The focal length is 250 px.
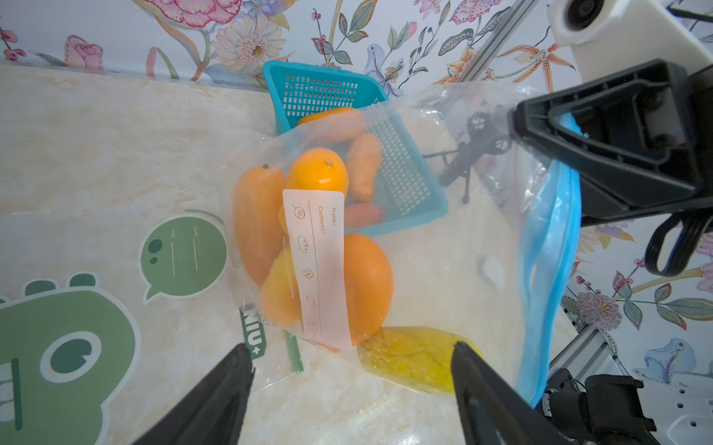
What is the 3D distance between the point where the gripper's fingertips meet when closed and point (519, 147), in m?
0.11

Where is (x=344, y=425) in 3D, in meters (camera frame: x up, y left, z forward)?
(-0.253, 0.011, 0.323)

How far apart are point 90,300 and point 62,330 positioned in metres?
0.03

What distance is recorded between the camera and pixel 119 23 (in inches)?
15.66

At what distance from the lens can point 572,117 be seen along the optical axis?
11.6 cm

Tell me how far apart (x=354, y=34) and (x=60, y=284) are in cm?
63.7

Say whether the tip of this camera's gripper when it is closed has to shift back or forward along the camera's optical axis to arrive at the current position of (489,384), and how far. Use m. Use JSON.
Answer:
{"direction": "back", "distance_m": 0.023}

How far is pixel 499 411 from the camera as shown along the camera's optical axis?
0.219ft

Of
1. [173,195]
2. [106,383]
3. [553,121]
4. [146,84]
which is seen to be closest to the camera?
[553,121]

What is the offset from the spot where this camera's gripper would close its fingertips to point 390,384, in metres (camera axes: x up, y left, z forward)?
(-0.182, -0.056, 0.273)

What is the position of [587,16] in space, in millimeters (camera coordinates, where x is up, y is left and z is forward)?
(112, -140, 149)

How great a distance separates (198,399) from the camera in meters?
0.07

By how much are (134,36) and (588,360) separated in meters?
1.09

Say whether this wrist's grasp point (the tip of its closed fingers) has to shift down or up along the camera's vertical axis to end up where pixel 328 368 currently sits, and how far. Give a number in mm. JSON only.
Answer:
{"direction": "down", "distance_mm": 147}

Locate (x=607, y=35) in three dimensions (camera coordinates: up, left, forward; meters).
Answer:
(0.098, -0.147, 0.144)

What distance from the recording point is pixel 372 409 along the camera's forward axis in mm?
345

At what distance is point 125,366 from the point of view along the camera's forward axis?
269 millimetres

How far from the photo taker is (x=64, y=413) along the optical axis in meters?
0.24

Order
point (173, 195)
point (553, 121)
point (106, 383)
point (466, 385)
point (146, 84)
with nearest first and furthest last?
1. point (466, 385)
2. point (553, 121)
3. point (106, 383)
4. point (173, 195)
5. point (146, 84)

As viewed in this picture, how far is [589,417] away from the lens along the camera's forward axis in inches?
14.63

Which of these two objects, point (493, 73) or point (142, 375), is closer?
point (142, 375)

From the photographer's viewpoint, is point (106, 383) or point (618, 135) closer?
point (618, 135)

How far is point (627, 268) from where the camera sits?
57.5cm

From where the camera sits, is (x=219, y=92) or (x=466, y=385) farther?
(x=219, y=92)

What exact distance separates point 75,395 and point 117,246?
0.491ft

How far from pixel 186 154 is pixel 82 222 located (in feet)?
0.52

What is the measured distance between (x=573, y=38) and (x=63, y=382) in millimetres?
505
